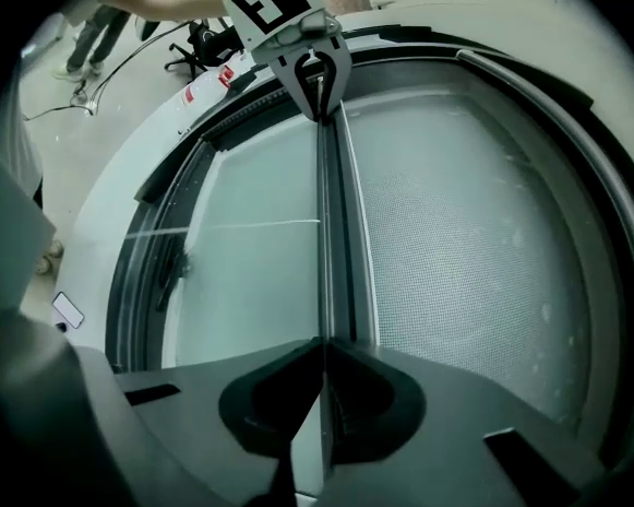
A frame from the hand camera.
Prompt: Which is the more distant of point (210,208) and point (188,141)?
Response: point (188,141)

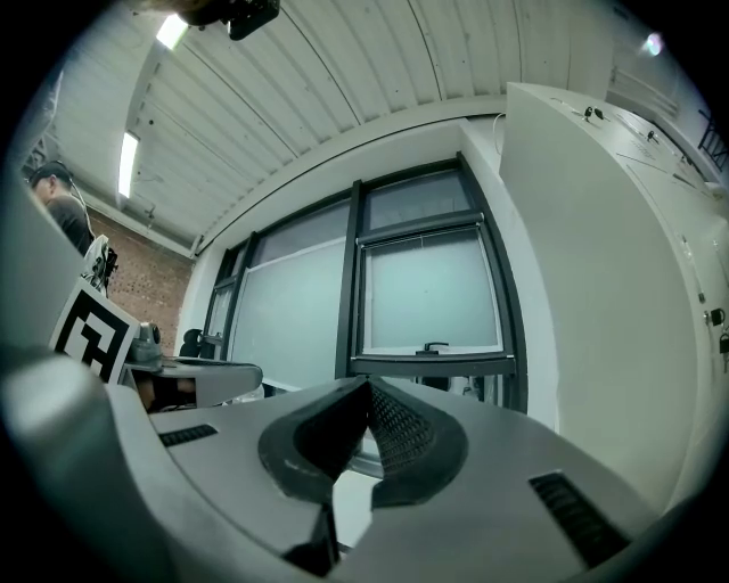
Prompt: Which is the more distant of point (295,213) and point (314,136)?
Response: point (295,213)

